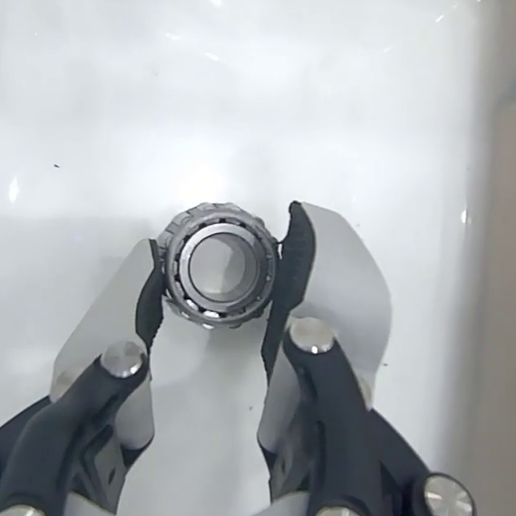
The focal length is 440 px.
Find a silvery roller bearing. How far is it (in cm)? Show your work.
Location: (220, 254)
Edges: (217, 204), (217, 325)
Apparent size = 325 - 204 = 121 px
True size ~ 3.4 cm
Distance from the camera = focal length * true size / apparent size = 440 * 3.4 / 121 = 12.4 cm
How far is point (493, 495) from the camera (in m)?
0.128
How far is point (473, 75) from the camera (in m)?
0.144
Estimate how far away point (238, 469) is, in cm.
14.2
